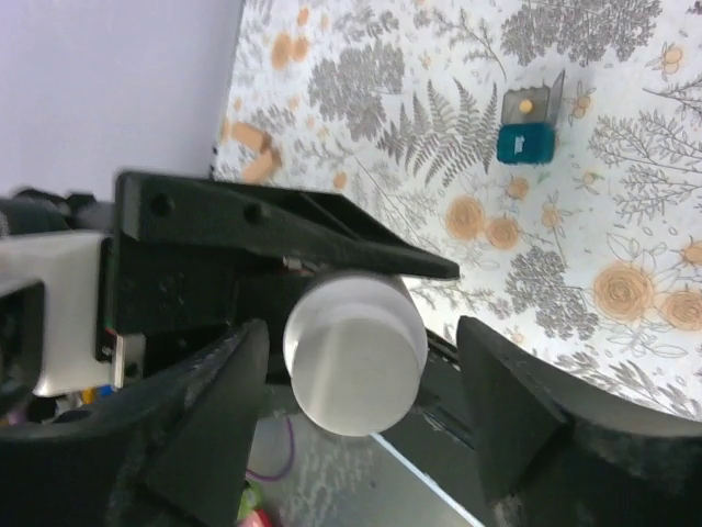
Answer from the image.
Query: From where the camera stands, is the point at 456,389 or the point at 116,271 closer?
Result: the point at 116,271
Query: So how far away from us is the point at 60,223 in this picture in centimetres?
Result: 22.3 cm
Query: Tell me: the point at 370,101 or the point at 149,312, which is nearer the camera?
Result: the point at 149,312
Query: Find the distance between the point at 541,166 and the camera. I need it in centimetres.
Result: 37.9 cm
Query: How far is the point at 180,251 from me, looking through this camera in centimetres?
Result: 18.5 cm
Query: Can you measure the point at 456,389 to the point at 180,251 in centimetres?
Result: 32.9 cm
